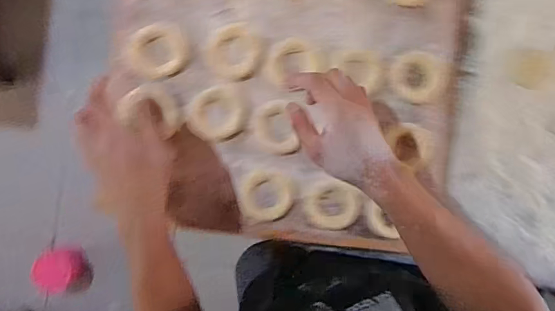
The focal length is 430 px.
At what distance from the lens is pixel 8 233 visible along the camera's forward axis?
59.08 inches

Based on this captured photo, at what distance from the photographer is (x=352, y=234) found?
551mm

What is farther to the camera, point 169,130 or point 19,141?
point 19,141

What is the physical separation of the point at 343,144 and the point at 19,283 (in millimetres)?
1476

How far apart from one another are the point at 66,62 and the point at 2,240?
2.273 ft

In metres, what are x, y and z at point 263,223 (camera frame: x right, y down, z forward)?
(-0.018, 0.087, 0.542)

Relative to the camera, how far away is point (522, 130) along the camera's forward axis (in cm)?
58.2

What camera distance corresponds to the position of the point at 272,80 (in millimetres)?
536

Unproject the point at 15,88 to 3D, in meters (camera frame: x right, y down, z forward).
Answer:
(-0.941, -0.242, 1.543)

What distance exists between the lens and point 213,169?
548mm

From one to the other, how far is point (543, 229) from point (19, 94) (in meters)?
1.655

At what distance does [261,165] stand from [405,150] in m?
0.184

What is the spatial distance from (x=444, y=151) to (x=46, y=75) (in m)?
1.547

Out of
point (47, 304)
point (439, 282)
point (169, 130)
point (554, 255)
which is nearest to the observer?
point (439, 282)

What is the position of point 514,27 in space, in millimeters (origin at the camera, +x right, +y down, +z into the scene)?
(317, -171, 576)

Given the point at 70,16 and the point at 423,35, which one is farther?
the point at 70,16

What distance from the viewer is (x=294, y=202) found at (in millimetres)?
539

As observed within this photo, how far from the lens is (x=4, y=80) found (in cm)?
152.8

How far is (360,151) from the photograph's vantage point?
1.400 ft

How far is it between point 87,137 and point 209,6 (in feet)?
0.737

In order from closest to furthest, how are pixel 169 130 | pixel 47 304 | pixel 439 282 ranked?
pixel 439 282 < pixel 169 130 < pixel 47 304

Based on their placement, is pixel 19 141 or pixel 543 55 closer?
pixel 543 55

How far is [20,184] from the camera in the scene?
1487 mm
